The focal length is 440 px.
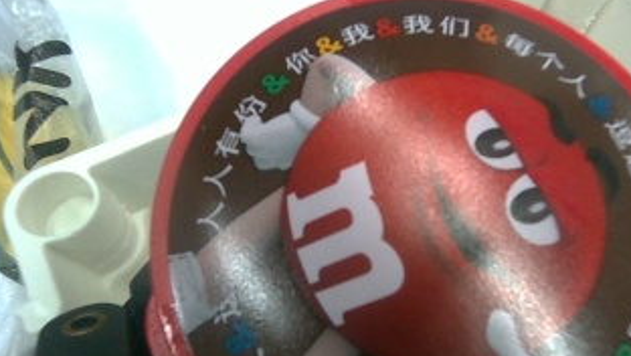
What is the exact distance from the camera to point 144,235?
4.69 inches

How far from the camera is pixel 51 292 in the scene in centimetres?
9.0

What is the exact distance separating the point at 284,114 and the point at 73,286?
0.214 feet

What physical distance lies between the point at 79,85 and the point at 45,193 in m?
0.08

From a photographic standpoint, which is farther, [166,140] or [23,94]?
[23,94]

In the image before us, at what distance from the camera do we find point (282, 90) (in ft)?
0.23

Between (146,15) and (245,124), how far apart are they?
201 millimetres

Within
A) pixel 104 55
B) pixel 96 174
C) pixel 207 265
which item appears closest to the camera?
pixel 207 265

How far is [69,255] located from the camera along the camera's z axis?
3.96 inches

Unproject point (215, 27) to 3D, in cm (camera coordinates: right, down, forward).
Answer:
(-5.1, -7.7, 23.5)

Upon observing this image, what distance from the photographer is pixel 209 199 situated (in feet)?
0.21

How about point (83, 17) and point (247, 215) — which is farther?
point (83, 17)

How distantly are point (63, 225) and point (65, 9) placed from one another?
18.3 cm

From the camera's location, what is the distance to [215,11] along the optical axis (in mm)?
241

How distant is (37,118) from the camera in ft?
0.51

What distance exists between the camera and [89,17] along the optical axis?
0.775 ft

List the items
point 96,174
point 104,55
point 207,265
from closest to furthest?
point 207,265, point 96,174, point 104,55

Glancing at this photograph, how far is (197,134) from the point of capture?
0.07m

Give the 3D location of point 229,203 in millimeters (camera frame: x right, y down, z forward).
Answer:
(-12, 4, 66)

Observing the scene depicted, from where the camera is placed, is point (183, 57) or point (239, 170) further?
point (183, 57)

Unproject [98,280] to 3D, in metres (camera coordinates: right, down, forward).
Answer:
(-0.053, 0.025, 0.112)

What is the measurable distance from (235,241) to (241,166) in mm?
11
